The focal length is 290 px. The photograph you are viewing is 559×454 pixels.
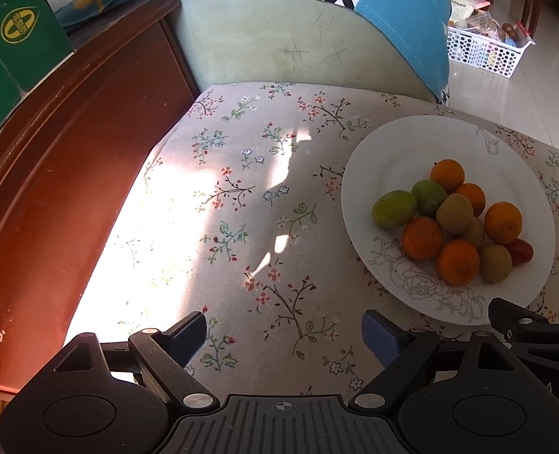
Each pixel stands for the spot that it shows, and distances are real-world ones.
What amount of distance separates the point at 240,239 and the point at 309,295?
7.7cm

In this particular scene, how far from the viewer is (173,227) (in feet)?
0.879

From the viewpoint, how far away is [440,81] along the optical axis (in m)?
0.267

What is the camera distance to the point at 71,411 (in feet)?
0.148

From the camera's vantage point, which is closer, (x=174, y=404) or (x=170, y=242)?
(x=174, y=404)

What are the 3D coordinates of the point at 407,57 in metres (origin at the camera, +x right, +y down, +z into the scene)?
(0.129, -0.176, 0.243)

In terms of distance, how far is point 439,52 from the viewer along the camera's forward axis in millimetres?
233

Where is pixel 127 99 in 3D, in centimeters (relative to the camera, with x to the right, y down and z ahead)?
(-16.5, -14.1, 26.7)

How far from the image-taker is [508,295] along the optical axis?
0.170m

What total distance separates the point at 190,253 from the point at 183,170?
0.098 meters

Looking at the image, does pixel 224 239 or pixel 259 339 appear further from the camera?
pixel 224 239

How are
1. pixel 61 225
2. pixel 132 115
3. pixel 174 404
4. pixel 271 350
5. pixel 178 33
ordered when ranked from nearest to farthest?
1. pixel 174 404
2. pixel 271 350
3. pixel 61 225
4. pixel 132 115
5. pixel 178 33

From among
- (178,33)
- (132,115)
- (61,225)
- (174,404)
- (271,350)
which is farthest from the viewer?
(178,33)

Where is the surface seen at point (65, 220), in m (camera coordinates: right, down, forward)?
(-0.206, -0.010, 0.228)

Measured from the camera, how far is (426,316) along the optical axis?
0.188 meters

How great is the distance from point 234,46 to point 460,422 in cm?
38.6

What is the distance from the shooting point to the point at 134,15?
213mm

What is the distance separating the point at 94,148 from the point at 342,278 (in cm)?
26.3

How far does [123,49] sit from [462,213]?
1.126ft

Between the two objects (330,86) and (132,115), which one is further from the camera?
(330,86)

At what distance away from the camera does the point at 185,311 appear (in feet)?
0.735

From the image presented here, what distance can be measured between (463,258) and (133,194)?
1.051ft

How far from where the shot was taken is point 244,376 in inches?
7.53
